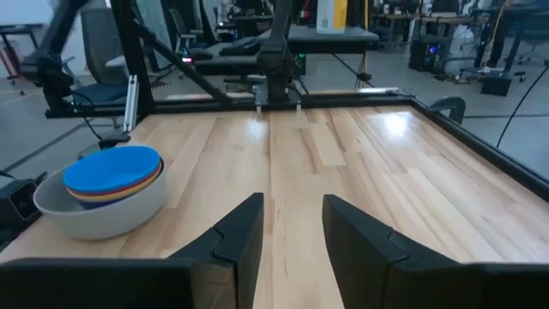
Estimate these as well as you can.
measured distance pixel [530, 137] to the light blue bowl near [113, 167] (cm) = 330
distance camera to pixel [17, 15] (cm) = 352
Euclidean the pale grey bowl near [102, 210]–pixel [107, 59] (cm) = 225
the pale grey bowl near [102, 210] depth estimate (cm) = 32
